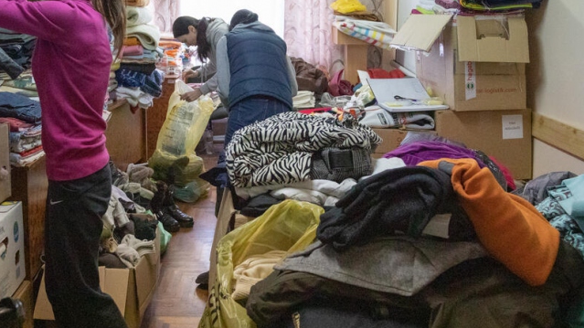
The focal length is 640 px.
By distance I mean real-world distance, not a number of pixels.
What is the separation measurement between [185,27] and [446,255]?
2.60m

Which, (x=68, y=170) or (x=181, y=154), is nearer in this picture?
(x=68, y=170)

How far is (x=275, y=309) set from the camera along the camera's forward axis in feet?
4.70

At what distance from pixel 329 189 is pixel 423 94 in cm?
141

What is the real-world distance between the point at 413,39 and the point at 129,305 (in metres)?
1.77

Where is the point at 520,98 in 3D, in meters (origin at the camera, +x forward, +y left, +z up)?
(2.79, -0.99, 0.28)

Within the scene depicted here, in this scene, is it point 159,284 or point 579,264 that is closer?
point 579,264

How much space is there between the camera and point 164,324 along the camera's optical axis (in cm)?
247

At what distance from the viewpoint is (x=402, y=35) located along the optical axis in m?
3.28

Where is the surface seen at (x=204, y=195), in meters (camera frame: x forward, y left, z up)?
(4.18, 0.57, -0.21)

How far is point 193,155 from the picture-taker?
4094 millimetres

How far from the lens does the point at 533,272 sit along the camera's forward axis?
1.32 meters

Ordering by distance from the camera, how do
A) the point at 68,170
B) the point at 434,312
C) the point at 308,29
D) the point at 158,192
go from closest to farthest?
the point at 434,312
the point at 68,170
the point at 158,192
the point at 308,29

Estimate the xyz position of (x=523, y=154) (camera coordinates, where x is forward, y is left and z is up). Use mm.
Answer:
(2856, -1019, 41)

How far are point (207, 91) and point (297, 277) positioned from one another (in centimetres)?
200

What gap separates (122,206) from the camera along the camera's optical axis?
2783mm

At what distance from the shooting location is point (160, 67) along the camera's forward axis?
4.36 m

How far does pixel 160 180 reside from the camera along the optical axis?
405 cm

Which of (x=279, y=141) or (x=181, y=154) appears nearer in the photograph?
(x=279, y=141)

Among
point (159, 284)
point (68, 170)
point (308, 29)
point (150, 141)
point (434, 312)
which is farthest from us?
point (308, 29)

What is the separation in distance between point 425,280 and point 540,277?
0.23 metres

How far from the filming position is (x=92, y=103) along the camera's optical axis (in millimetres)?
1727

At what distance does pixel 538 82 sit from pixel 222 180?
1.42m
